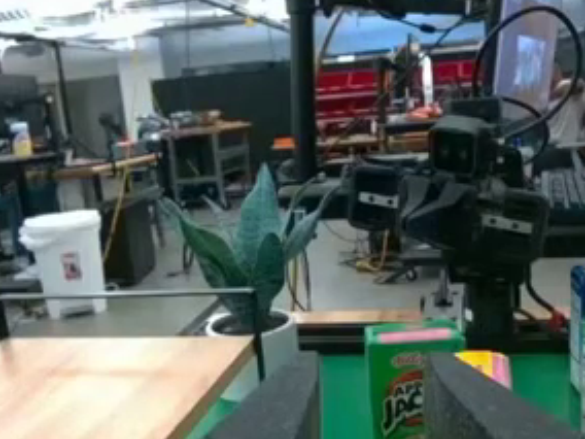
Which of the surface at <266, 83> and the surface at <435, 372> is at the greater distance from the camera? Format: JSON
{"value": "surface at <266, 83>"}
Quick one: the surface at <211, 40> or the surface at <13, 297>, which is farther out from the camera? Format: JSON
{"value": "surface at <211, 40>"}
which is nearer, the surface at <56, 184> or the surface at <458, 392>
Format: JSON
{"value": "surface at <458, 392>"}
